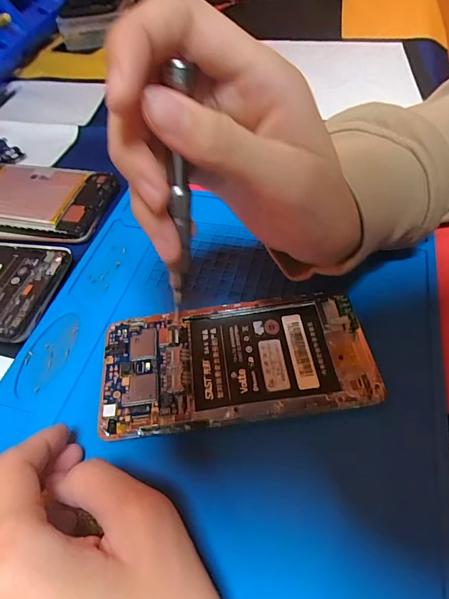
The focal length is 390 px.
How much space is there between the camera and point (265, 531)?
0.558 ft

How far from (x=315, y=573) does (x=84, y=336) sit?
0.552ft

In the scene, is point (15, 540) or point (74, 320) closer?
point (15, 540)

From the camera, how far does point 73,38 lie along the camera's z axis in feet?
1.69

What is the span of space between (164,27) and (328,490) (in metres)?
0.19

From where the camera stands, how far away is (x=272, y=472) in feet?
0.60

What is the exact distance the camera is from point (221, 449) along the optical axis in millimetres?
188

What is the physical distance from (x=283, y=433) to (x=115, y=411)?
0.08 metres

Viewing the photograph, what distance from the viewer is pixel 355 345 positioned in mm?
210

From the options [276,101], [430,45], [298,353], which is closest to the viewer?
[276,101]

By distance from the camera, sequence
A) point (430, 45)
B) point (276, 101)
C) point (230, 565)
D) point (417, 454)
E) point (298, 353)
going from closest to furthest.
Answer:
point (276, 101) → point (230, 565) → point (417, 454) → point (298, 353) → point (430, 45)

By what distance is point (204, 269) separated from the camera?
260 millimetres

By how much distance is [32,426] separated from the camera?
19.9 centimetres

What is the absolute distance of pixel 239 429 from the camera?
191mm

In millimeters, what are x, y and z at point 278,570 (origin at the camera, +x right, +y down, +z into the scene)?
(22, 111, 162)

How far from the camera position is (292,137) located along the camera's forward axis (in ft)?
0.46

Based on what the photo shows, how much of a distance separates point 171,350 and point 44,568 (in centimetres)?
11.7

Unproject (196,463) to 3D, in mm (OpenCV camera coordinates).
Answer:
(-13, 77, 183)

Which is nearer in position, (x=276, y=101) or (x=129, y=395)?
(x=276, y=101)

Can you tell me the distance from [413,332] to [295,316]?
6.6cm

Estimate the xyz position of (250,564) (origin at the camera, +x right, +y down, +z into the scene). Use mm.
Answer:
(11, 109, 162)

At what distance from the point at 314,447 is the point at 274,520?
0.04 m
